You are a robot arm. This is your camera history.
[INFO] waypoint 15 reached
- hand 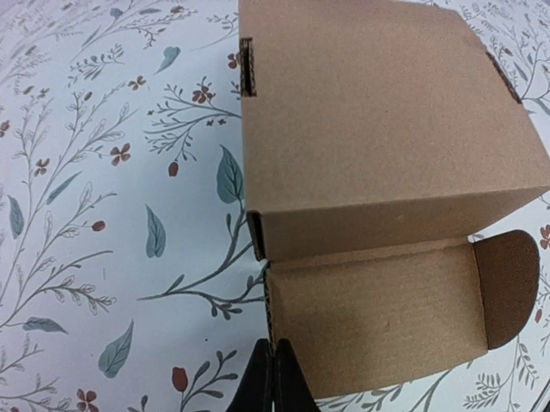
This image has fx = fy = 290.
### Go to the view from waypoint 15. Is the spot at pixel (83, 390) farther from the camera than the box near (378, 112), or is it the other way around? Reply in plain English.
Seen from the camera, of the spot at pixel (83, 390) and the box near (378, 112) the further one is the spot at pixel (83, 390).

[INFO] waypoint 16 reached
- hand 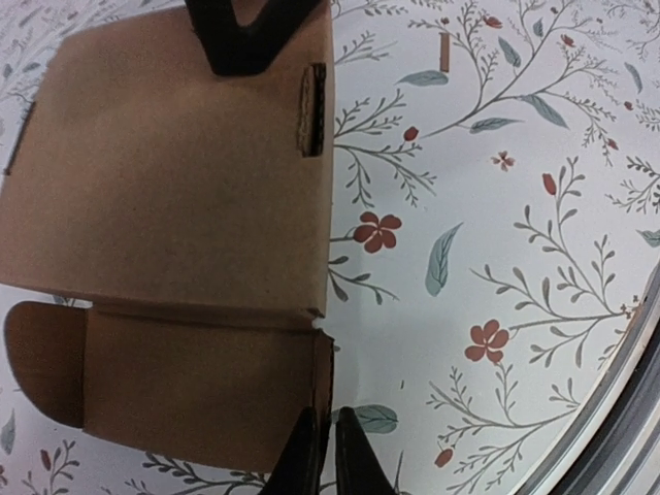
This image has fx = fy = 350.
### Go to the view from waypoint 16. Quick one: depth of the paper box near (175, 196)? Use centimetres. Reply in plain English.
Along the camera's viewing axis, the paper box near (175, 196) is 8.2 cm out.

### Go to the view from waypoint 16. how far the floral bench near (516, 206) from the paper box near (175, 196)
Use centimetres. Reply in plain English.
The floral bench near (516, 206) and the paper box near (175, 196) sit about 13.4 cm from each other.

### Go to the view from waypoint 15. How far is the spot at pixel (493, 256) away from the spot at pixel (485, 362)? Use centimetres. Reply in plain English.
distance from the spot at pixel (493, 256) to the spot at pixel (485, 362) is roughly 5.5 cm

